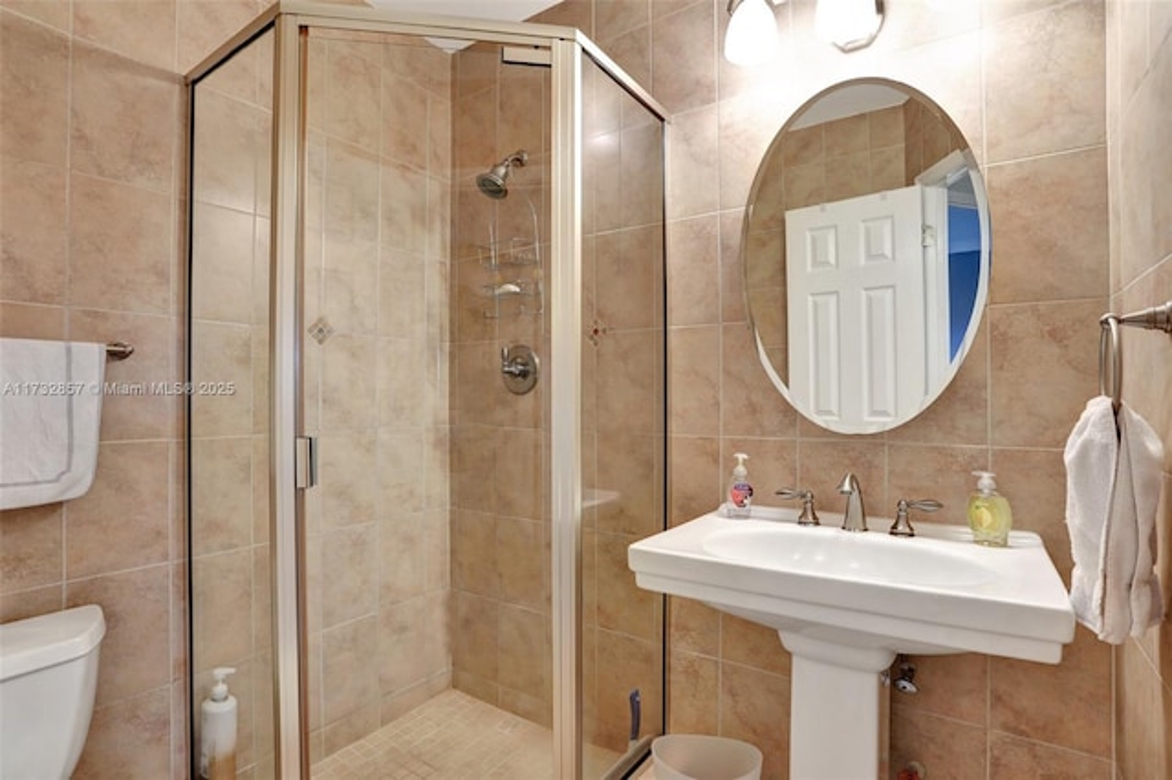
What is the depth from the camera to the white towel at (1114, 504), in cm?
75.4
